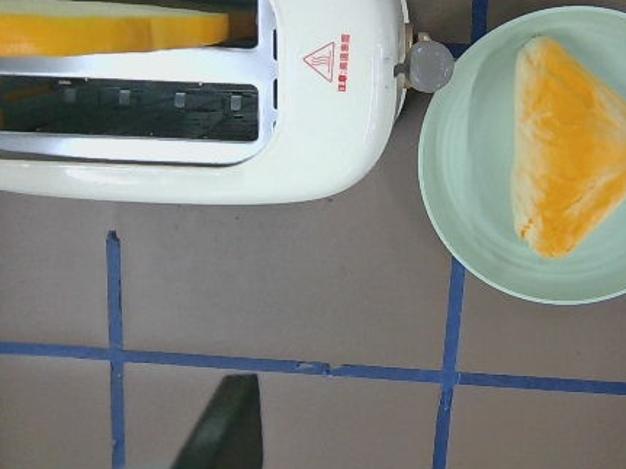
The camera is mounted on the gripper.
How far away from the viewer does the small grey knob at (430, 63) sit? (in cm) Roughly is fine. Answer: Looks like 32cm.
